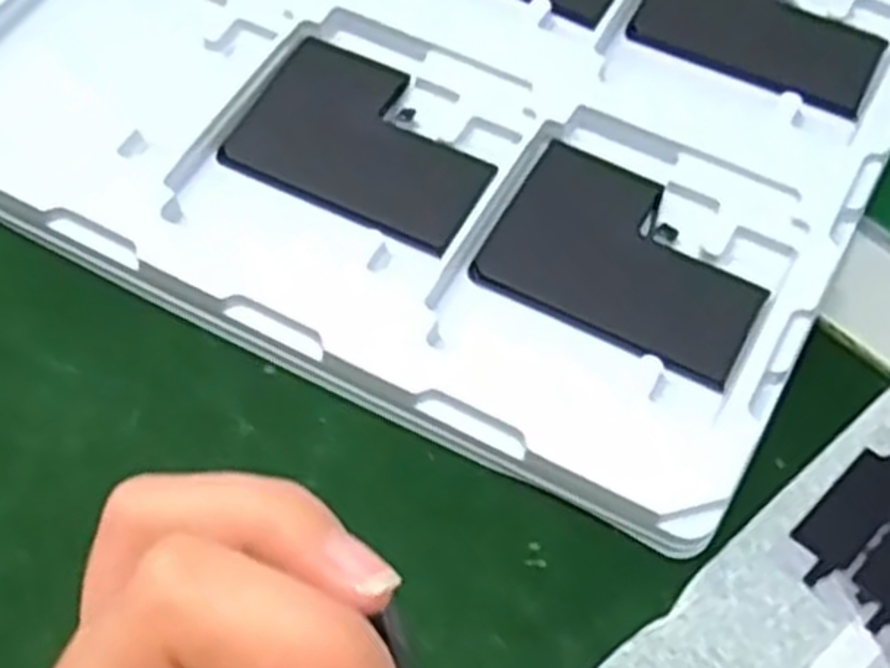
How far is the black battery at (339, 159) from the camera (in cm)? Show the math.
Edges: (257, 96), (482, 194)
Physical size: about 8.7 cm
Size in the image = sqrt((482 - 257)^2 + (194 - 96)^2) = 245 px
Focal length: about 1050 px
Distance from the camera = focal length * physical size / size in the image = 1050 * 8.7 / 245 = 37.3 cm
